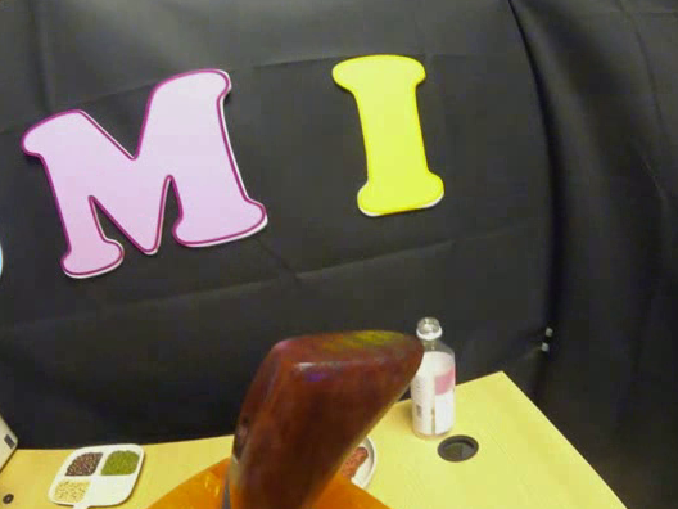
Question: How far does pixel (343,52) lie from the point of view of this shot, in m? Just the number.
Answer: 0.629

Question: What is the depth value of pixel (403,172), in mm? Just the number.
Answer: 696

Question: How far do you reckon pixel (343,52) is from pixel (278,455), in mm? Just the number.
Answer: 708

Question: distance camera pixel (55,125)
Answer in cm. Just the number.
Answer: 52.2

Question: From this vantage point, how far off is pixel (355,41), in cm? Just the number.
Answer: 63.1

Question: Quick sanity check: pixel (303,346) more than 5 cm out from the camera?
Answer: Yes.

